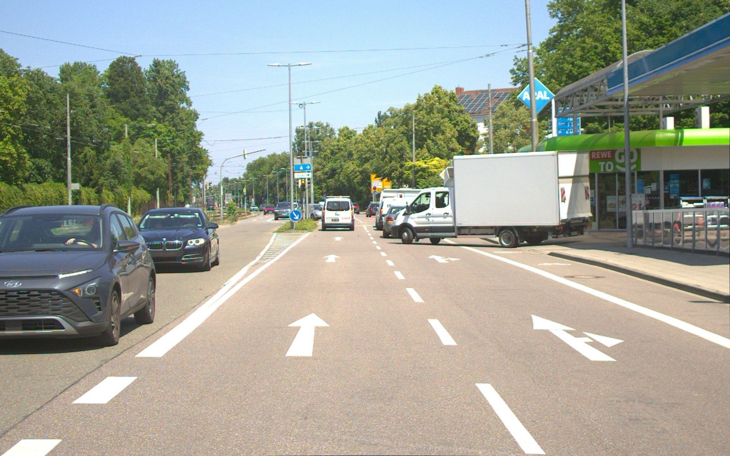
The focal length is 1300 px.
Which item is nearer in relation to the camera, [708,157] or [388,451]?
[388,451]

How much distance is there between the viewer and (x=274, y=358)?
1242 centimetres

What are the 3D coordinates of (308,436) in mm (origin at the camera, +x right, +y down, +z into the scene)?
(-346, 1369, 8408)

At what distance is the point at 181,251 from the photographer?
1116 inches

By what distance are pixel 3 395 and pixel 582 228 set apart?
3758 cm

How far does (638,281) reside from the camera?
25069mm

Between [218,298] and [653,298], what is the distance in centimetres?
694

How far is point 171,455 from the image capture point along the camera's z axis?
776 centimetres

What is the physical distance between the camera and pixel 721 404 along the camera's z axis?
998cm

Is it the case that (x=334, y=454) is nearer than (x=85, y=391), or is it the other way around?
(x=334, y=454)

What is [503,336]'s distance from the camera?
14890mm

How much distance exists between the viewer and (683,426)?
8957 millimetres

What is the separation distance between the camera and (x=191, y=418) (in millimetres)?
8999

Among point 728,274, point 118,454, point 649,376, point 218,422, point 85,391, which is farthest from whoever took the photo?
point 728,274

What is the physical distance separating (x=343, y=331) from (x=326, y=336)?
0.50 meters

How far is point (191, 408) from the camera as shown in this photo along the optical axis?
373 inches

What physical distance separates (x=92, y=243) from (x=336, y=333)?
116 inches

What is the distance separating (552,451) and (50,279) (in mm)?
6584

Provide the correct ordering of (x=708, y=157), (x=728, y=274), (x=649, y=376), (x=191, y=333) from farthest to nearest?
1. (x=708, y=157)
2. (x=728, y=274)
3. (x=191, y=333)
4. (x=649, y=376)

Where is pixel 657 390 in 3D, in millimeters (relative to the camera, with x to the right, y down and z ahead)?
(2434, 1375, 10761)

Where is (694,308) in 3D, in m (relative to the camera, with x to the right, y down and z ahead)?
(4.86, 1.24, 19.08)

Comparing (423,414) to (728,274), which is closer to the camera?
(423,414)

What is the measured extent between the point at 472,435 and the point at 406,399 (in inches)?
64.0
